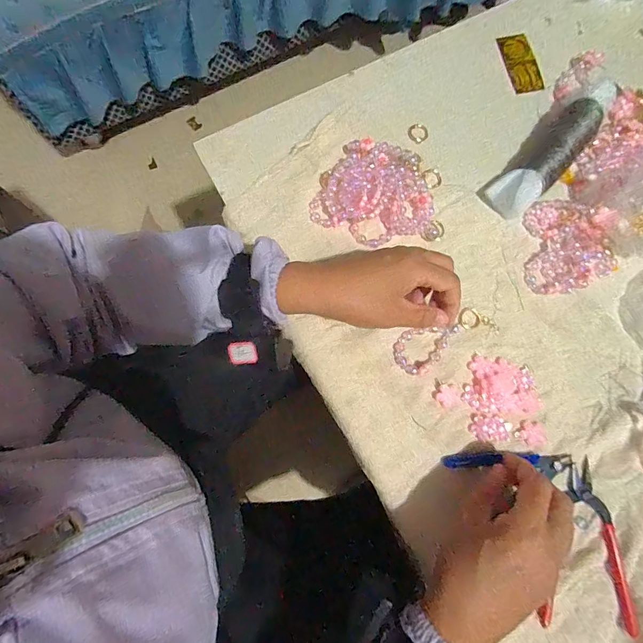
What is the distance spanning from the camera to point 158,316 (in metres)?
0.311

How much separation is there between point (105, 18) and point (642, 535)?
1058 mm

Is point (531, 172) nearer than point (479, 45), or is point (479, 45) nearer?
point (531, 172)

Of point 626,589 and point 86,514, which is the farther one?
point 626,589

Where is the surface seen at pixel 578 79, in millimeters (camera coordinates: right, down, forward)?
(315, -297, 456)

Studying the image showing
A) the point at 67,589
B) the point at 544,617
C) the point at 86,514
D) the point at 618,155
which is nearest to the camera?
the point at 67,589

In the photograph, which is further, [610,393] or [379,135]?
[379,135]

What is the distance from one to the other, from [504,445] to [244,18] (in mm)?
976

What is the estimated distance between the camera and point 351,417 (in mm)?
369

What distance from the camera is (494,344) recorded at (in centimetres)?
38.5

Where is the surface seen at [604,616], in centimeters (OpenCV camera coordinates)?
(25.5, 26.6, 33.5)

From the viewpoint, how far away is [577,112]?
41.0 cm

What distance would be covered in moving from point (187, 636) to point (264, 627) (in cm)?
24.2

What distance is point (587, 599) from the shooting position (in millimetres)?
341

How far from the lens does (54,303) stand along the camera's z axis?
0.881ft

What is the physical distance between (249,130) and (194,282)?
22.8 centimetres

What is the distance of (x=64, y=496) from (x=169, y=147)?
111.3 cm

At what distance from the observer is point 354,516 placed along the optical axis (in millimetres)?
435

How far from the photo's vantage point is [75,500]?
0.166 metres

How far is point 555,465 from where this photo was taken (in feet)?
1.182

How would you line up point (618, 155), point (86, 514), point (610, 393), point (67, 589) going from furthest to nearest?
point (618, 155) → point (610, 393) → point (86, 514) → point (67, 589)

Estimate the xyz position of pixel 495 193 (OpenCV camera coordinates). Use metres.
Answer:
(0.190, -0.139, 0.405)

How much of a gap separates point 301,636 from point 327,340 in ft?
0.917
